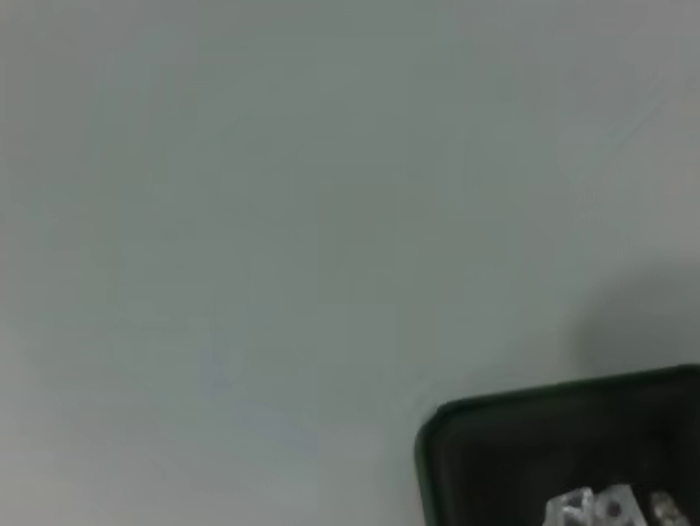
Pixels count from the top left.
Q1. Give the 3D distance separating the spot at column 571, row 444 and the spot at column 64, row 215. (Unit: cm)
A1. 11.9 centimeters

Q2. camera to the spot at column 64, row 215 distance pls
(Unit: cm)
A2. 24.9 centimeters

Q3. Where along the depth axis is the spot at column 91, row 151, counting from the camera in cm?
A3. 25.3 centimeters

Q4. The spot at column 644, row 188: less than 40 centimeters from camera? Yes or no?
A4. yes

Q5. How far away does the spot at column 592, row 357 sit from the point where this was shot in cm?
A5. 24.5 centimeters

